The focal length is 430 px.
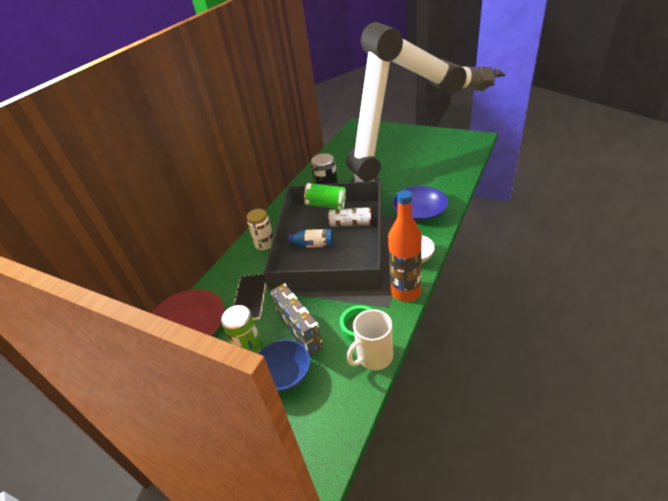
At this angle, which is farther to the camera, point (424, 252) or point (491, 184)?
point (491, 184)

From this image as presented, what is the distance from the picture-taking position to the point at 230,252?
131.3cm

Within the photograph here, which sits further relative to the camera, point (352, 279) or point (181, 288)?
point (181, 288)

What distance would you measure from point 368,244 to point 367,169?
264 millimetres

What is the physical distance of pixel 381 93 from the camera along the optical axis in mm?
1251

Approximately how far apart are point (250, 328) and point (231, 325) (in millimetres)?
44

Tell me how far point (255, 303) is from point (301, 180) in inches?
23.36

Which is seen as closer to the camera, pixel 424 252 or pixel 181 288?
pixel 424 252

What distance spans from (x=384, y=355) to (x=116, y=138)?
0.848 metres

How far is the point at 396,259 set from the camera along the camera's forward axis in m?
1.000

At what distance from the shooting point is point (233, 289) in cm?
119.4

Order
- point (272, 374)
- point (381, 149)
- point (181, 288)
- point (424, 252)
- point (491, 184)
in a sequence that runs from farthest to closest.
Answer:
point (491, 184)
point (381, 149)
point (181, 288)
point (424, 252)
point (272, 374)

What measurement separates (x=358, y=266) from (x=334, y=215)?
0.198 meters

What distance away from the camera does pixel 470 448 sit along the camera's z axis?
4.768 feet

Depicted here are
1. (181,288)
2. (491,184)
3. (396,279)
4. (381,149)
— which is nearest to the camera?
(396,279)

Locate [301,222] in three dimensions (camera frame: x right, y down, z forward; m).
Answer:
(-0.102, -0.089, 1.377)

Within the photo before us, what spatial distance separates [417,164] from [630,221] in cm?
135.6

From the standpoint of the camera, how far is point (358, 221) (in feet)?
4.257

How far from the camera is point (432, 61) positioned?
1.283 meters

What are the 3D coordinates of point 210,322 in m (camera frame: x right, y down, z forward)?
(-0.317, 0.185, 1.105)

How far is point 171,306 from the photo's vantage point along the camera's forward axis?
45.56 inches

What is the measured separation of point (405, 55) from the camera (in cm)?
122.0

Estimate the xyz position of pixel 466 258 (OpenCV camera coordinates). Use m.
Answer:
(0.650, 0.039, 2.123)
